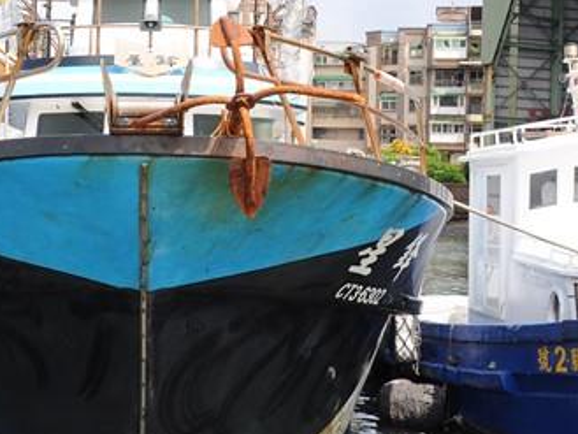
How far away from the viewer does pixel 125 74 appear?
40.7 feet

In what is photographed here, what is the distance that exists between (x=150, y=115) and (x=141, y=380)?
6.38 ft

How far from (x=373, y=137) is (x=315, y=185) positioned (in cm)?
138

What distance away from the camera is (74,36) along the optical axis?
14.7 m

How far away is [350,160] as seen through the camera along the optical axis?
9.43m

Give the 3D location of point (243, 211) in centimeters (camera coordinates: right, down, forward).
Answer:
(-32, -4, 895)

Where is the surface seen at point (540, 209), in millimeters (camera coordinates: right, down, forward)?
(2781, -88, 14463)

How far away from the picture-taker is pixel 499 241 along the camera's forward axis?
15.3 metres

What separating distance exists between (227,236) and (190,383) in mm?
1184

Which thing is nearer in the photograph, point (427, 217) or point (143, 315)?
point (143, 315)

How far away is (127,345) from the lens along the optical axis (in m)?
9.07

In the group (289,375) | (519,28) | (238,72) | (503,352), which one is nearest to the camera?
(238,72)

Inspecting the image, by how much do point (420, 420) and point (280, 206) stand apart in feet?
22.8

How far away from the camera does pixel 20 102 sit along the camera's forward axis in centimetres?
1221

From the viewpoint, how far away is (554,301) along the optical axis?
44.2 feet

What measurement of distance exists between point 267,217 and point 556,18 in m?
49.3

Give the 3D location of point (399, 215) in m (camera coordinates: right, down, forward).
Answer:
(0.89, -0.02, 10.44)

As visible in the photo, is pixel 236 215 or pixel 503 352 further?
pixel 503 352

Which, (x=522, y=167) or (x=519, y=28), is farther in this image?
(x=519, y=28)

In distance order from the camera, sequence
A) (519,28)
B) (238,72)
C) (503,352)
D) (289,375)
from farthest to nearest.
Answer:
(519,28) → (503,352) → (289,375) → (238,72)

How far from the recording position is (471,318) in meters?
16.3

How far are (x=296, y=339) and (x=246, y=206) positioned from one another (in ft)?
5.58

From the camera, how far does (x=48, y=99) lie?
12008mm
